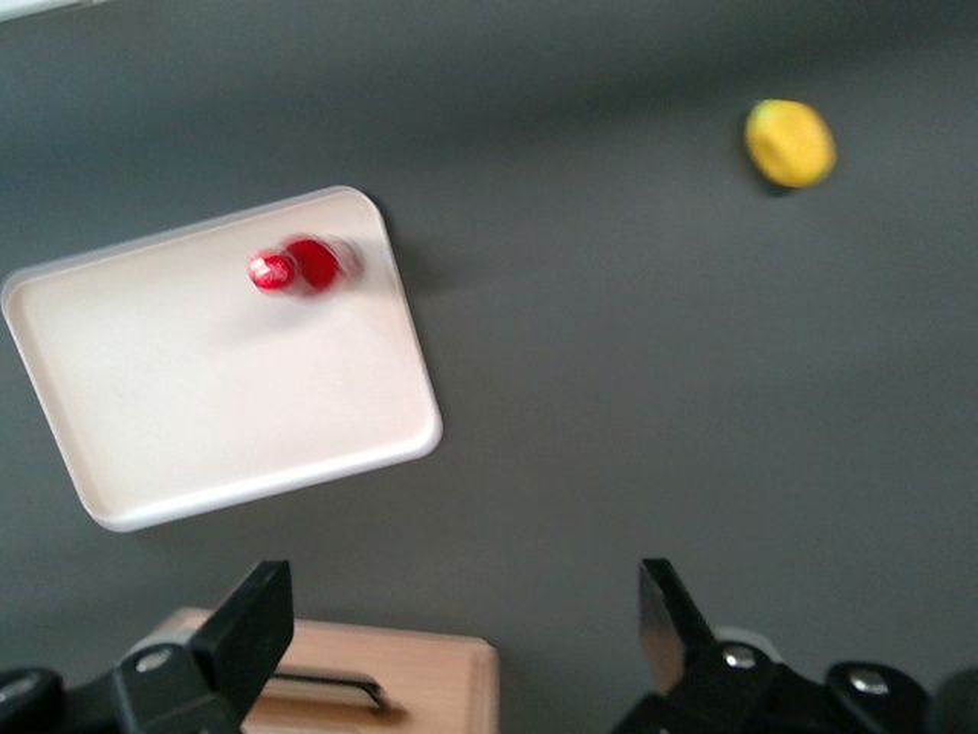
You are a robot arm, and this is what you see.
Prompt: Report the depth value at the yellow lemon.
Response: Around 20 inches

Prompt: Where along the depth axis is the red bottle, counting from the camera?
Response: Around 18 inches

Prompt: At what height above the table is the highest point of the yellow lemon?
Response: Around 2 inches

